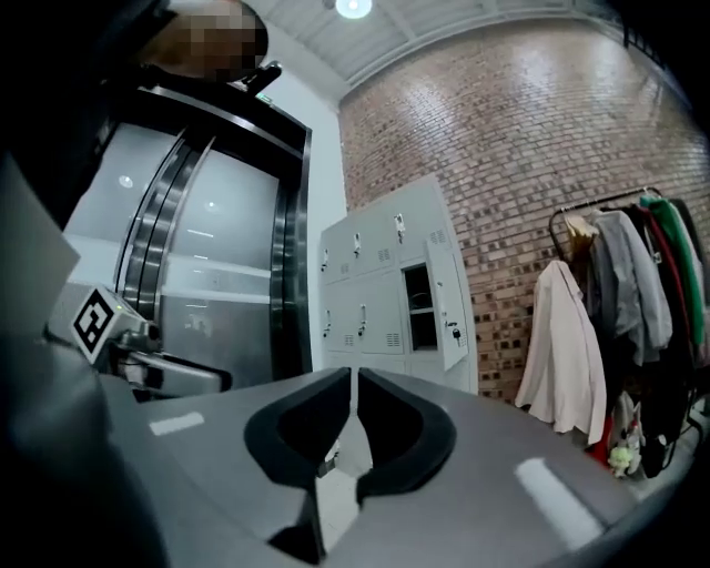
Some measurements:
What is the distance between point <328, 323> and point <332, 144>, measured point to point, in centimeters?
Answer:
I'd say 221.0 cm.
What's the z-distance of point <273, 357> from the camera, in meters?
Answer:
It's 1.017 m away.
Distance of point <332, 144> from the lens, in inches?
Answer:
71.9 in from the camera.
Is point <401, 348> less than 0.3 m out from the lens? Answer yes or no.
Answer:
No.
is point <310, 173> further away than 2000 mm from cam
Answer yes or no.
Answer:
No.
